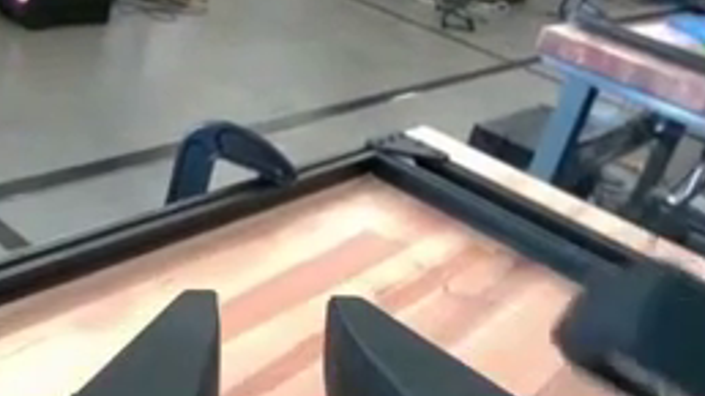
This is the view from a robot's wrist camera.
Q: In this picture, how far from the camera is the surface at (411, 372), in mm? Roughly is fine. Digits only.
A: 87
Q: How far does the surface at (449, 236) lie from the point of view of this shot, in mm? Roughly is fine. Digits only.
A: 768
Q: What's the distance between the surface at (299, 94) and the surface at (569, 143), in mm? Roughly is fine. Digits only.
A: 1922
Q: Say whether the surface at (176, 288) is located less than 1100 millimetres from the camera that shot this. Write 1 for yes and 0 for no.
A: 1
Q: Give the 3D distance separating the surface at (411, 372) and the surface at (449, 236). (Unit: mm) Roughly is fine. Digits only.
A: 684
